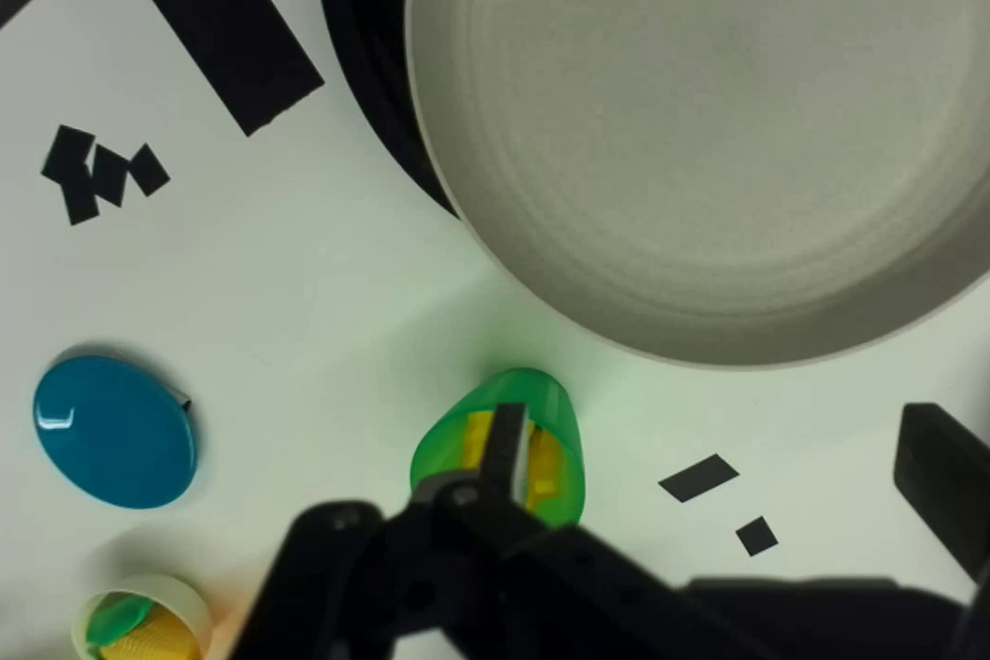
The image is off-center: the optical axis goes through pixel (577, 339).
Tell me the coordinates of the blue lid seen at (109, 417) in the camera's frame of reference, where the axes are x right, y down, z forward, in cm. (-26.4, 4.5, 38.9)
